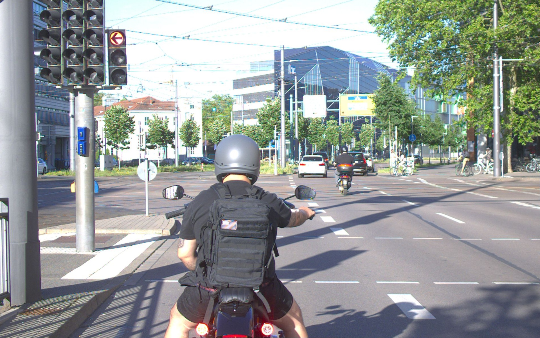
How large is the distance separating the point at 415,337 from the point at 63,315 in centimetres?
301

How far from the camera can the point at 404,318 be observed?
897cm

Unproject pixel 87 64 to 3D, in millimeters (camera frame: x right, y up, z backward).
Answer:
(-2586, 1433, -13769)

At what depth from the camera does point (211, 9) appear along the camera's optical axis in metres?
27.0

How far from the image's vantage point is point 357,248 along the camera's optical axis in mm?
15442

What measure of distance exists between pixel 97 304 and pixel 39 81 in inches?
83.2

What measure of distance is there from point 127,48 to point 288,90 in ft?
199

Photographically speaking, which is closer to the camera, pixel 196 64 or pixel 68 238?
pixel 68 238

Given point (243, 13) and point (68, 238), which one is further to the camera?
point (243, 13)

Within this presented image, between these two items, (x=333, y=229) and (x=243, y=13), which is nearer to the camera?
(x=333, y=229)

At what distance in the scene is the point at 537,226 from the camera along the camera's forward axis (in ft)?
65.7

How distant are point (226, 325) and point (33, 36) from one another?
188 inches

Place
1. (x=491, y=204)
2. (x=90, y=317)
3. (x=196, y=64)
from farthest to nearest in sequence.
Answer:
(x=196, y=64)
(x=491, y=204)
(x=90, y=317)

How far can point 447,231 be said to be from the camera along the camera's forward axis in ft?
61.9

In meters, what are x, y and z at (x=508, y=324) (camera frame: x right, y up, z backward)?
(2.18, -1.43, -8.73)

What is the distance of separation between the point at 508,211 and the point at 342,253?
11085 mm

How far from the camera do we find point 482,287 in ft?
36.2

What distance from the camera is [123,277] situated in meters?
11.5

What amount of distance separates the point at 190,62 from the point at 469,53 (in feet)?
80.7

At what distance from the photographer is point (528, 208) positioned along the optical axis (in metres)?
25.5

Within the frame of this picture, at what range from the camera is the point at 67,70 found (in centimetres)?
1364

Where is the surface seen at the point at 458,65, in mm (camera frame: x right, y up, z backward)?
(13389, 6942, -67652)

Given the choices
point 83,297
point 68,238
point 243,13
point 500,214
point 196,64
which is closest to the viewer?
point 83,297
